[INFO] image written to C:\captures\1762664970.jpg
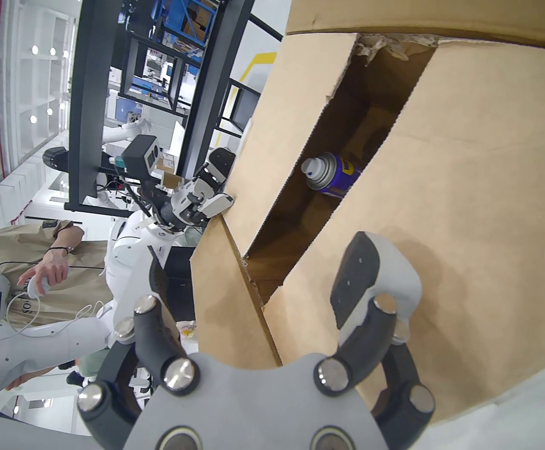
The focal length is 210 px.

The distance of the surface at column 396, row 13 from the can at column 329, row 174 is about 13.2 centimeters.
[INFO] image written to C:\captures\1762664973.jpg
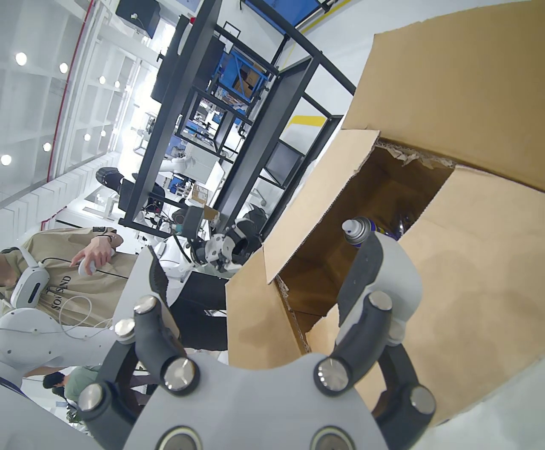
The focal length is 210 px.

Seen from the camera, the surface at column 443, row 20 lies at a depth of 16.2 centimeters.
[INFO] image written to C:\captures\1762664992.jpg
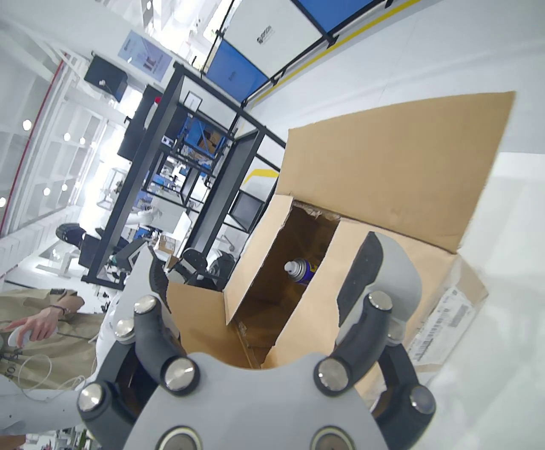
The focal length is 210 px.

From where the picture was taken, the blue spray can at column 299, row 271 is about 33.8 centimeters away.
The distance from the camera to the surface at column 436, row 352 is 20.6 centimeters.
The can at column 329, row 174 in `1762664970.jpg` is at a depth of 21.7 centimeters.
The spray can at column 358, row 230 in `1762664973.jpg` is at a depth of 27.0 centimeters.
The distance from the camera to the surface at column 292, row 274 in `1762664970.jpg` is 17.1 centimeters.
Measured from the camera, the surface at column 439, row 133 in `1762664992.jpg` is 16.2 centimeters away.
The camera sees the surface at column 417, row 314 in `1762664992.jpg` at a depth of 15.8 centimeters.
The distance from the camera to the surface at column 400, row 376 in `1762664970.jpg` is 6.8 centimeters.
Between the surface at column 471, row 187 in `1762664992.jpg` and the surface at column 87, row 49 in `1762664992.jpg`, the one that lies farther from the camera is the surface at column 87, row 49 in `1762664992.jpg`.
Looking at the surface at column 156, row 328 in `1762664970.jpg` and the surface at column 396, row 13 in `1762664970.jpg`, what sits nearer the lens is the surface at column 156, row 328 in `1762664970.jpg`.
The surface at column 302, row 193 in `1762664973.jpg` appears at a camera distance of 32.8 centimeters.
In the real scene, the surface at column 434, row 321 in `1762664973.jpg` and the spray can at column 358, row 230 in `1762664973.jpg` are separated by 14.5 centimeters, point to point.
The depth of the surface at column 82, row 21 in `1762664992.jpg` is 234.0 centimeters.
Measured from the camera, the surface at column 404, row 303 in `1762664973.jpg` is 7.7 centimeters away.
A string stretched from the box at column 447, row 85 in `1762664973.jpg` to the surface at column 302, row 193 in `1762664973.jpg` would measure 20.7 centimeters.
